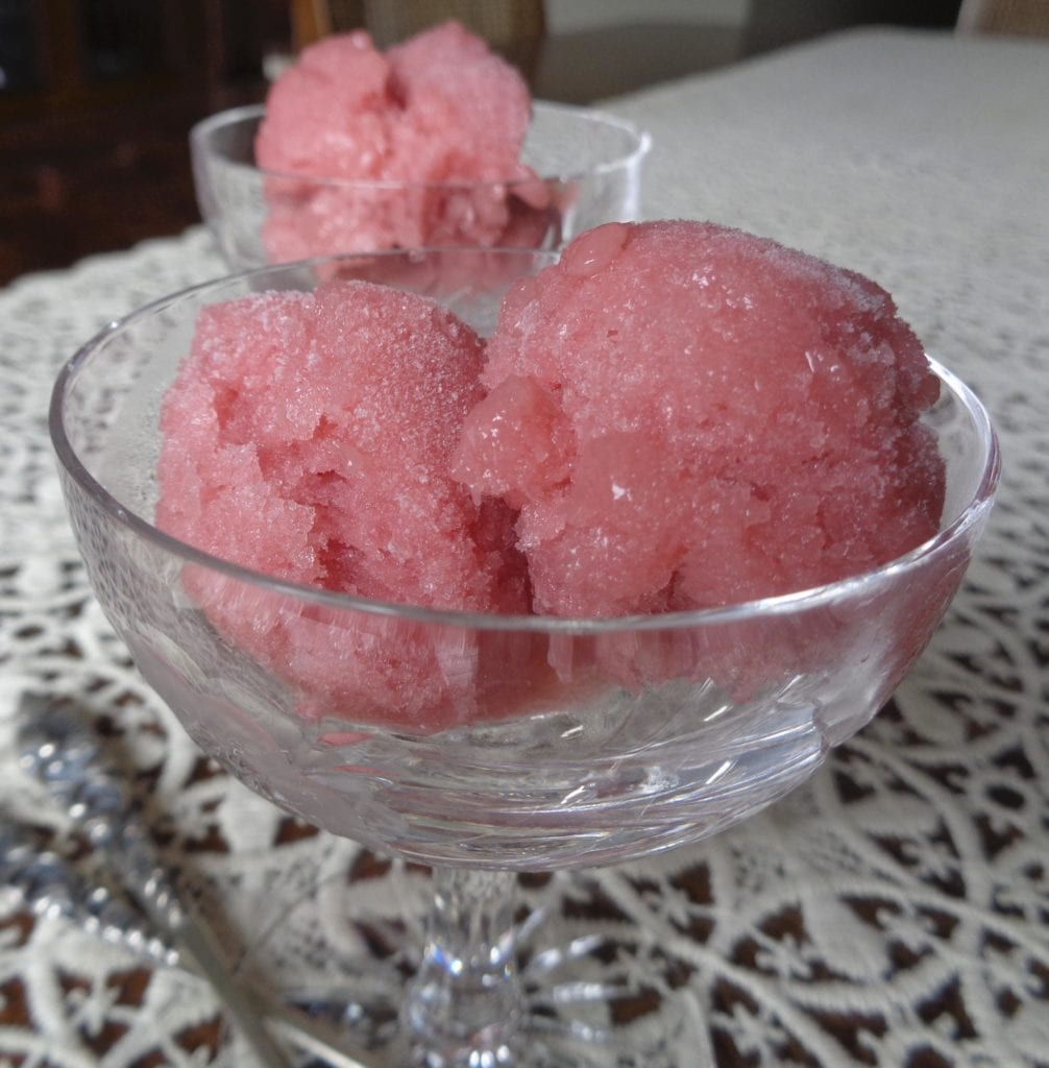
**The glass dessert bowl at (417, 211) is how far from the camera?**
30.9 cm.

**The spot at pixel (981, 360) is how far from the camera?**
41.8 cm.

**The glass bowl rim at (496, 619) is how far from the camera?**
17.0 cm.

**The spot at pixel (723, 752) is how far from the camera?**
19.2 cm.

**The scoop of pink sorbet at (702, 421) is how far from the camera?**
19.4 cm.

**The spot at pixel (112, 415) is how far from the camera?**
23.5 cm.

